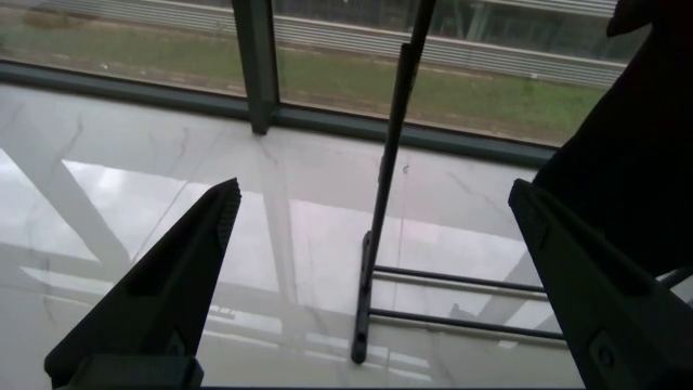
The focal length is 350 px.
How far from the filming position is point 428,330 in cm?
93.3

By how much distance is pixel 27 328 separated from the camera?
0.862 m

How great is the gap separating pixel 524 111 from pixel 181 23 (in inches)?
52.53

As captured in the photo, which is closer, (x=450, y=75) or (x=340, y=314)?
(x=340, y=314)

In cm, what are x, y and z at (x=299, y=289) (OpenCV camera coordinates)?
(-12.4, 26.0, 97.5)

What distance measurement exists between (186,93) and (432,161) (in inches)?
39.93

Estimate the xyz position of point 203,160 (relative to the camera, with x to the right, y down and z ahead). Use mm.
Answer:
(-496, -125, 1232)

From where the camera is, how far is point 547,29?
112.5cm

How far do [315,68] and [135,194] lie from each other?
776 millimetres

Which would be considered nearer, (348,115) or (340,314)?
(340,314)

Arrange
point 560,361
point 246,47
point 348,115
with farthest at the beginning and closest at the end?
1. point 348,115
2. point 246,47
3. point 560,361

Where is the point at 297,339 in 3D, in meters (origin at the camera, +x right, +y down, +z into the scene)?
(-0.119, 0.366, 0.894)

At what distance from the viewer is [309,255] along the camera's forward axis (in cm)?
103.9

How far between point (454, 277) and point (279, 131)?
819 mm

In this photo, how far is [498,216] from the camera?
3.883 ft

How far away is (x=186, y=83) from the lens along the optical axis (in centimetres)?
146.6

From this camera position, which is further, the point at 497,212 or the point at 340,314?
the point at 497,212

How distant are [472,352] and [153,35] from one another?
155.2cm

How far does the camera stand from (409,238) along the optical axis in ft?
3.616

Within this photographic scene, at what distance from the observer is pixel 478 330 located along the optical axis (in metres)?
0.942

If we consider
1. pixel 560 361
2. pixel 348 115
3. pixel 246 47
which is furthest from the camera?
pixel 348 115

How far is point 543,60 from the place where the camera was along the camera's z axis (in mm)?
1192

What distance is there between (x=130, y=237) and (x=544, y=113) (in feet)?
4.886
